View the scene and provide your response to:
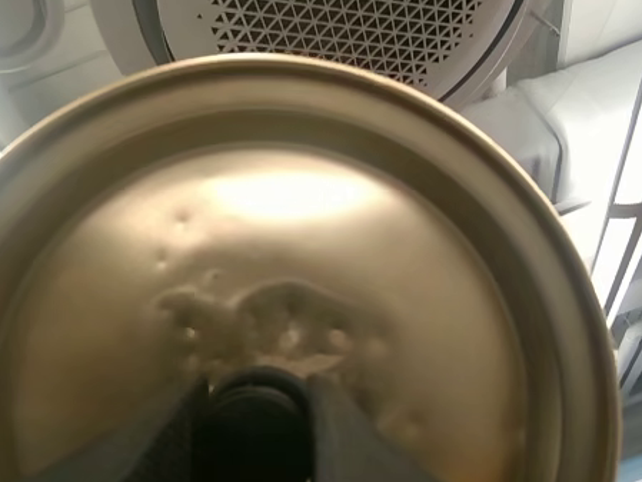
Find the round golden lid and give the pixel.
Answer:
(279, 245)

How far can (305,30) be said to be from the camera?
3.386 ft

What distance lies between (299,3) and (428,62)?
311 mm

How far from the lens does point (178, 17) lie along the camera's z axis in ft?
3.145

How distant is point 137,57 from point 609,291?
2021 mm

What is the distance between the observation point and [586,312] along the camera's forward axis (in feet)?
0.458

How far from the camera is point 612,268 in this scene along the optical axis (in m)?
2.101

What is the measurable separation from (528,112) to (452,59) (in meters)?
0.677

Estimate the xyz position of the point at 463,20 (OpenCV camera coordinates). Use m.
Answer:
(0.283, -0.436, 1.109)

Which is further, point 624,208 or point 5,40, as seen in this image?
point 624,208

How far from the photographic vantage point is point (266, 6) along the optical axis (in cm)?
98.0

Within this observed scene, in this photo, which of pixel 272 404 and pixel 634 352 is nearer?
pixel 272 404

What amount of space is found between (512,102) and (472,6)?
73.7cm

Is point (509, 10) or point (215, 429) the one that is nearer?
point (215, 429)

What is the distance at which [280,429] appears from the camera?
116 mm

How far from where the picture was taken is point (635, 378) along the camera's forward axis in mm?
3960

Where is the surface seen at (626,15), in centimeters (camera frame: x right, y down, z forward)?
(94.6, -69.9, 172.6)

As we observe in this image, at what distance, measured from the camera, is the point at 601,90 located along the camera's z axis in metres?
1.751
